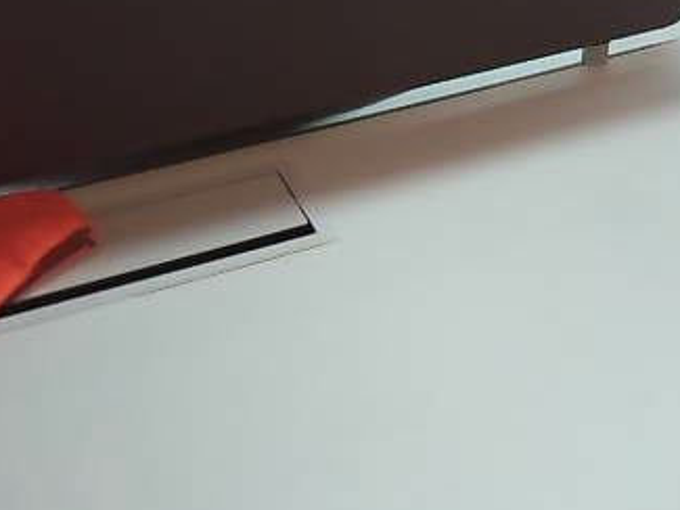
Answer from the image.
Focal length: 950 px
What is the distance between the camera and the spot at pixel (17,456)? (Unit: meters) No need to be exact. 0.54 m
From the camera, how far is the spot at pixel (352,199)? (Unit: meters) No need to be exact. 0.71 m
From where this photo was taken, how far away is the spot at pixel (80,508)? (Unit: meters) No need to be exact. 0.50 m
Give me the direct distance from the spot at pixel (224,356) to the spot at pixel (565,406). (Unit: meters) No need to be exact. 0.21 m
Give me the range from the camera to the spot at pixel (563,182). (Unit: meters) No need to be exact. 0.70 m
